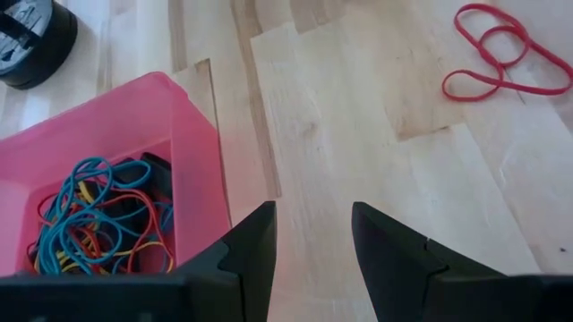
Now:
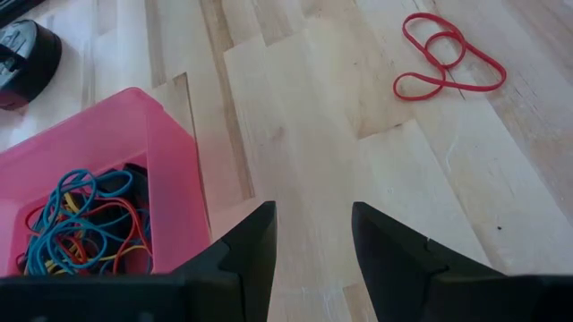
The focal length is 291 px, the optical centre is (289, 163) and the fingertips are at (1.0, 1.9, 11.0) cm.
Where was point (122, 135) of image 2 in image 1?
[141, 122]
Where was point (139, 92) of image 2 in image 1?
[163, 77]
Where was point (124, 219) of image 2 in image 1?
[141, 213]
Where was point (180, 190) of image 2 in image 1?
[203, 186]
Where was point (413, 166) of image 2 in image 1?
[461, 175]
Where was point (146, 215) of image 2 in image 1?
[163, 209]
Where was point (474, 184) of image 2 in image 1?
[533, 200]
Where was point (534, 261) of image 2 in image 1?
out of view
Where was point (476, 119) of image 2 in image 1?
[537, 126]
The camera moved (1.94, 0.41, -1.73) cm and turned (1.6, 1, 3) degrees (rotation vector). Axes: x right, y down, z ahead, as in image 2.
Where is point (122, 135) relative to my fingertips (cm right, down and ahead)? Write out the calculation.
Match in image 1: (141, 122)
Lens distortion: small, but the point shifts too little to triangulate reliably
Depth ~ 25.5 cm
Right of the camera ~ -14.8 cm
Down from the camera ~ -2.5 cm
From the fingertips = (right, down, depth) - fingertips = (-14.8, -2.5, 25.5) - (1.0, 1.9, 11.0) = (-15.8, -4.4, 14.5) cm
If I closed now, would that point be between the fingertips? no
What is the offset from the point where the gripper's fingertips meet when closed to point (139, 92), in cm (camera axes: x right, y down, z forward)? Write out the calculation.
Match in image 1: (163, 77)
Lens distortion: small
With the camera's turn undone = (163, 77) rotated by (-1.6, -1, -3) degrees = (154, 92)
Shift in x = 154 - 139 = 15 px
Pixels from centre = 154 - 289 = -135 px
Depth = (focal length * move right - pixels from centre * move ahead) / shift = (291 * 1.94 - (-135) * (-1.73)) / 15 = (564.54 - 233.55) / 15 = 330.99 / 15 = 22.1 cm
Right of the camera ~ -11.5 cm
Down from the camera ~ -5.5 cm
From the fingertips = (right, down, depth) - fingertips = (-11.5, -5.5, 22.1) - (1.0, 1.9, 11.0) = (-12.5, -7.4, 11.1) cm
If I closed now, would that point be between the fingertips? no
